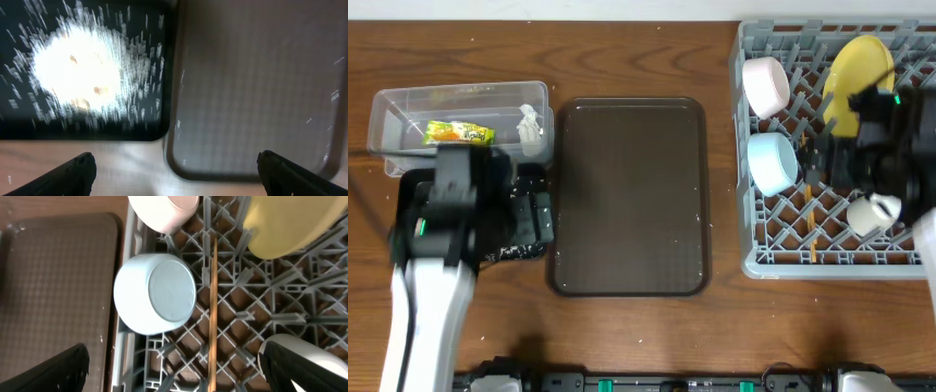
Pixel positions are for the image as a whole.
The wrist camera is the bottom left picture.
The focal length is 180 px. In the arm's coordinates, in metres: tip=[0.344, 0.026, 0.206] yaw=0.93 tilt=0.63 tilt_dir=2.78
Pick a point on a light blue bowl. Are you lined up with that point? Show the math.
Light blue bowl: at (158, 294)
Spot straight below the gripper: (197, 334)
Gap right in the picture: about -0.039 m
Gap up in the picture: about 0.054 m
Picture right, in the arm's axes = (cos(yaw), sin(yaw)) = (cos(0.93), sin(0.93)) = (0.598, 0.802)
Picture up, in the arm's axes = (-sin(yaw), cos(yaw)) = (-0.802, 0.598)
Move = gap right * picture right + gap up * picture up = -0.039 * (0.598, 0.802) + 0.054 * (-0.802, 0.598) = (-0.067, 0.001) m
Goal = tip + move = (0.344, 0.026) + (-0.067, 0.001) = (0.277, 0.027) m
Length of the move = sqrt((-0.067)^2 + 0.001^2) = 0.067 m
Lined up (within 0.02 m)? 0.067 >= 0.02, so no
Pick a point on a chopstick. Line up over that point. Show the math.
Chopstick: at (213, 305)
Spot straight below the gripper: (197, 334)
Gap right in the picture: about 0.028 m
Gap up in the picture: about 0.047 m
Picture right, in the arm's axes = (cos(yaw), sin(yaw)) = (cos(0.93), sin(0.93)) = (0.598, 0.802)
Picture up, in the arm's axes = (-sin(yaw), cos(yaw)) = (-0.802, 0.598)
Move = gap right * picture right + gap up * picture up = 0.028 * (0.598, 0.802) + 0.047 * (-0.802, 0.598) = (-0.021, 0.051) m
Goal = tip + move = (0.344, 0.026) + (-0.021, 0.051) = (0.323, 0.077) m
Length of the move = sqrt((-0.021)^2 + 0.051^2) = 0.055 m
Lined up before moving (within 0.02 m)? 0.055 >= 0.02, so no
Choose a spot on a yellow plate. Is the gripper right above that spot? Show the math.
Yellow plate: at (293, 223)
Spot straight below the gripper: (197, 334)
Gap right in the picture: about 0.116 m
Gap up in the picture: about 0.129 m
Picture right, in the arm's axes = (cos(yaw), sin(yaw)) = (cos(0.93), sin(0.93)) = (0.598, 0.802)
Picture up, in the arm's axes = (-sin(yaw), cos(yaw)) = (-0.802, 0.598)
Move = gap right * picture right + gap up * picture up = 0.116 * (0.598, 0.802) + 0.129 * (-0.802, 0.598) = (-0.034, 0.170) m
Goal = tip + move = (0.344, 0.026) + (-0.034, 0.170) = (0.310, 0.196) m
Length of the move = sqrt((-0.034)^2 + 0.170^2) = 0.173 m
Lined up (within 0.02 m)? 0.173 >= 0.02, so no
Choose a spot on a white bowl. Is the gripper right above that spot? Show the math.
White bowl: at (163, 209)
Spot straight below the gripper: (197, 334)
Gap right in the picture: about -0.036 m
Gap up in the picture: about 0.170 m
Picture right, in the arm's axes = (cos(yaw), sin(yaw)) = (cos(0.93), sin(0.93)) = (0.598, 0.802)
Picture up, in the arm's axes = (-sin(yaw), cos(yaw)) = (-0.802, 0.598)
Move = gap right * picture right + gap up * picture up = -0.036 * (0.598, 0.802) + 0.170 * (-0.802, 0.598) = (-0.158, 0.073) m
Goal = tip + move = (0.344, 0.026) + (-0.158, 0.073) = (0.186, 0.099) m
Length of the move = sqrt((-0.158)^2 + 0.073^2) = 0.174 m
Lined up (within 0.02 m)? 0.174 >= 0.02, so no
